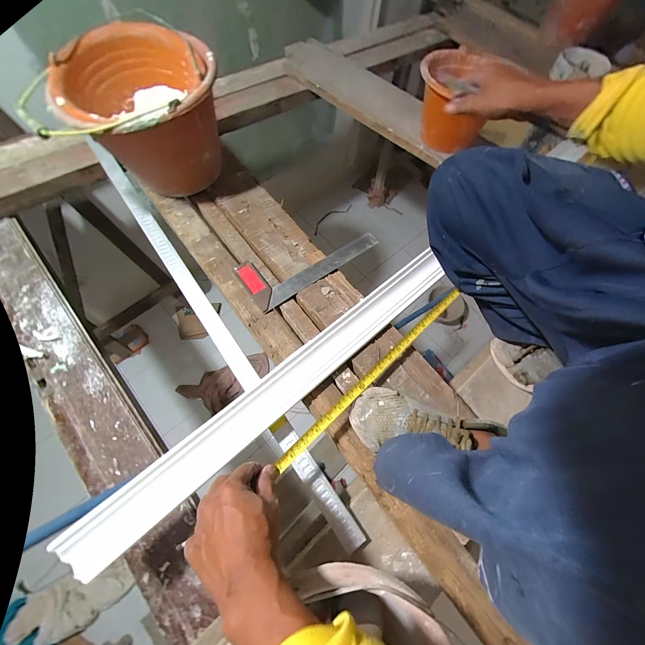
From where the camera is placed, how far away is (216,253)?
1.940ft

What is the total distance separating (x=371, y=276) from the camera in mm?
1930

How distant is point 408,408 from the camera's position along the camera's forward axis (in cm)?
42.3

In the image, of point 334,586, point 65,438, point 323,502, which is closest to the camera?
point 334,586

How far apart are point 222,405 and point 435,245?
4.688ft

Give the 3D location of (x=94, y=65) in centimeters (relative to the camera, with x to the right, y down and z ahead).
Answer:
(-46.4, -52.3, 56.2)

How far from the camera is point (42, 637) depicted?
1118 millimetres

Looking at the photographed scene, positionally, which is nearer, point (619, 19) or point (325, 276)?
point (325, 276)

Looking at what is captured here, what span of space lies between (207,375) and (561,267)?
1701 mm

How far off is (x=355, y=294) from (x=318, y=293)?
0.252 feet

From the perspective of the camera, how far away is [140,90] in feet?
1.965

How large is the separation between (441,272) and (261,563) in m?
0.566

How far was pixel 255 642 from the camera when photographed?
0.678ft

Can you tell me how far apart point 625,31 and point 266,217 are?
73.95 inches

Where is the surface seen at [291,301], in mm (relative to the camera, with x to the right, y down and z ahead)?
(-62, -43, 557)

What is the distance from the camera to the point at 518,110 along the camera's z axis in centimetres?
43.3

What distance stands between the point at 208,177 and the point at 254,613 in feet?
2.354

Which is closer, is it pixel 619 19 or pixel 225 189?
pixel 225 189

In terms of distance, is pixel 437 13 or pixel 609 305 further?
pixel 437 13

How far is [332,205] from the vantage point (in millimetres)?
2085

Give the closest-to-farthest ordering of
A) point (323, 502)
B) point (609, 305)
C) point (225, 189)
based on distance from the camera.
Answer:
point (609, 305)
point (323, 502)
point (225, 189)

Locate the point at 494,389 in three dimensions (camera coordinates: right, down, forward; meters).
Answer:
(0.354, 0.139, 0.570)

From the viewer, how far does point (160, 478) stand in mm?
392
